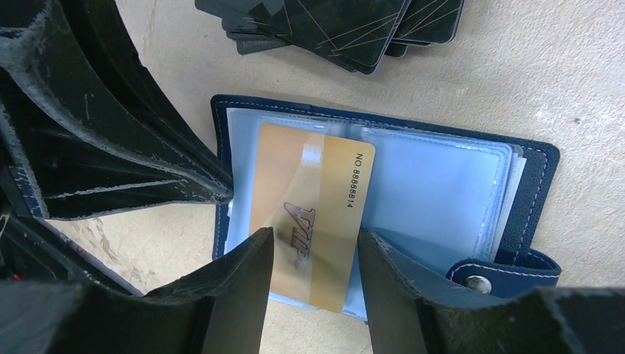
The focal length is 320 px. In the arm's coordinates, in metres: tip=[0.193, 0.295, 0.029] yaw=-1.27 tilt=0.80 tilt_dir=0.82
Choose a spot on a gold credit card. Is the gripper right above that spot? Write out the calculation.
Gold credit card: pixel (313, 166)
Going straight down, the gripper lands at: (318, 235)
Offset right in the picture ≈ -0.002 m
Offset up in the picture ≈ 0.033 m
Picture right, in the arm's axes = (cos(yaw), sin(yaw)) = (cos(-1.27), sin(-1.27)) = (0.296, -0.955)
Picture up, in the arm's axes = (-sin(yaw), cos(yaw)) = (0.955, 0.296)
Move = offset right * picture right + offset up * picture up = -0.002 * (0.296, -0.955) + 0.033 * (0.955, 0.296) = (0.031, 0.012) m
Goal = tip + move = (0.193, 0.295) + (0.031, 0.012) = (0.224, 0.307) m
Length of the move = sqrt(0.031^2 + 0.012^2) = 0.033 m
Lined up (within 0.02 m)? 0.033 >= 0.02, so no
